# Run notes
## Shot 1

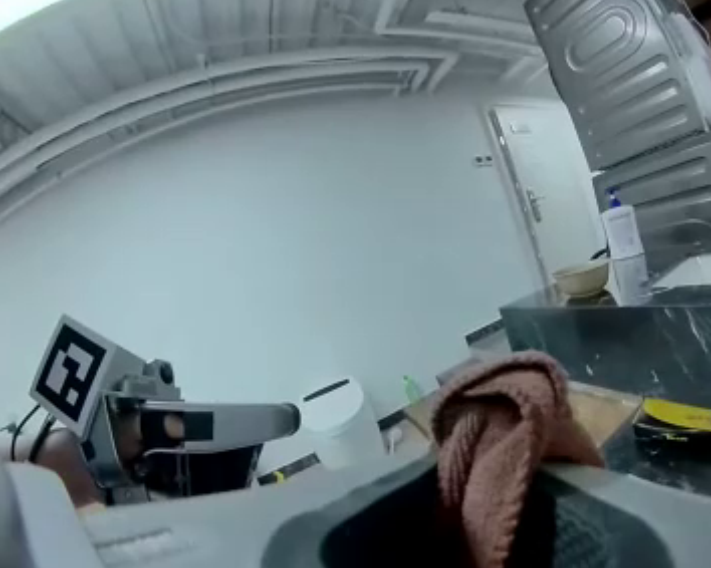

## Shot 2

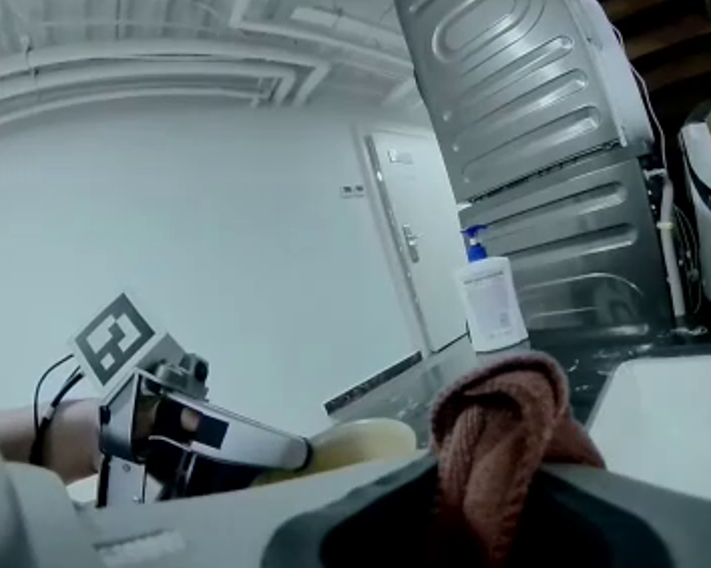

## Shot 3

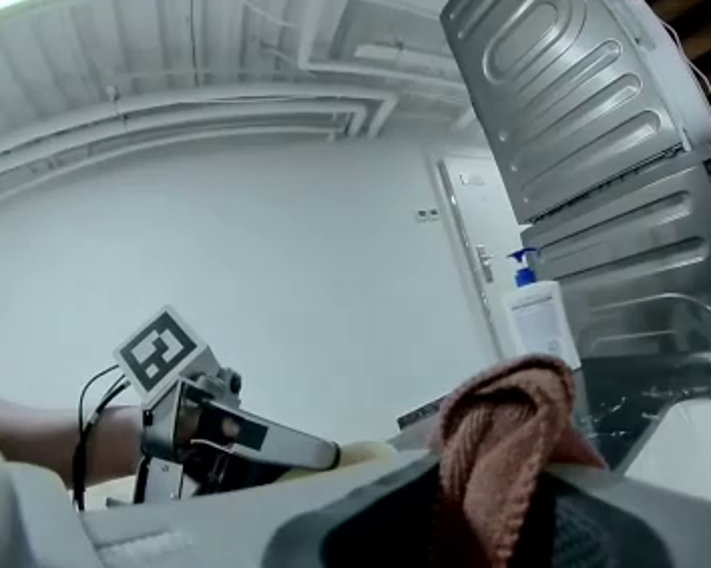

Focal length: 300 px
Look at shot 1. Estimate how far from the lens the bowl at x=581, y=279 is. Approximately 0.41 m
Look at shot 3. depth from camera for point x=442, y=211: Approximately 2.52 m
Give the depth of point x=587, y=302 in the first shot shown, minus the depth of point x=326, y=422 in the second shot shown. -1.63 m
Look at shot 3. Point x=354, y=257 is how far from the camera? Approximately 2.22 m
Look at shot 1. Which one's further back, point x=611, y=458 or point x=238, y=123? Point x=238, y=123
